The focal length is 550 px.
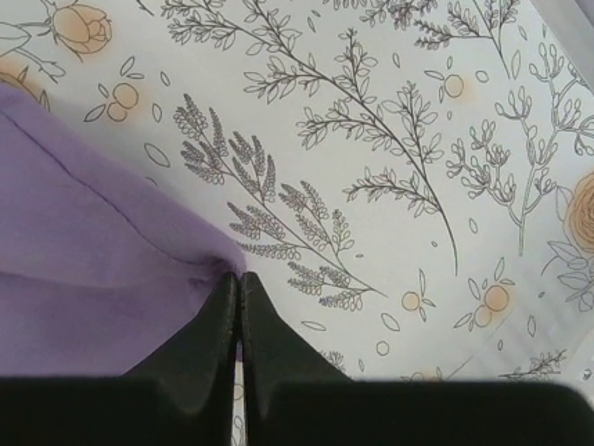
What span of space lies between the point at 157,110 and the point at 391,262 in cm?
11.1

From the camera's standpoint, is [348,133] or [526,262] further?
[526,262]

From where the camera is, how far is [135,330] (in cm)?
19.4

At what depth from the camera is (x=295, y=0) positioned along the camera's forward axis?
7.83 inches

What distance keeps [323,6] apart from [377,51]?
27 mm

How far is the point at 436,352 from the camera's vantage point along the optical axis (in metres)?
0.240

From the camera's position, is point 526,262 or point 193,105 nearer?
point 193,105

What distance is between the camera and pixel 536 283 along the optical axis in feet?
0.830

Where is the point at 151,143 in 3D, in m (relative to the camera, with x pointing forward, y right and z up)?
(0.188, -0.051, 0.028)

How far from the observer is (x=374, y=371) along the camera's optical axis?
23.1 centimetres

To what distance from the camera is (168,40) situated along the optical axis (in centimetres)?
18.5

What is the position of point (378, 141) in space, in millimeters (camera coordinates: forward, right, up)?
(218, 32, 32)

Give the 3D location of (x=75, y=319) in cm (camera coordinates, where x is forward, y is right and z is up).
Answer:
(18.4, -7.8, -3.4)

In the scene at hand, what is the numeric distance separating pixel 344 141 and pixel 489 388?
18.3cm

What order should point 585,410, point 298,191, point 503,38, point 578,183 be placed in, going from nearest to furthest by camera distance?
1. point 585,410
2. point 298,191
3. point 503,38
4. point 578,183

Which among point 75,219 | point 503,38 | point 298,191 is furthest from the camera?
point 503,38

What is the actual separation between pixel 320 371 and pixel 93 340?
5.19 inches

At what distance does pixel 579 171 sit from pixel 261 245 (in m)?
0.150

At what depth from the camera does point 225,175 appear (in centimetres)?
19.8

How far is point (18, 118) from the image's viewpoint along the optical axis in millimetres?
168

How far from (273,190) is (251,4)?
0.068 m

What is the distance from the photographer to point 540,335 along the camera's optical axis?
0.258 m

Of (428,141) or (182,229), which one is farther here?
(428,141)
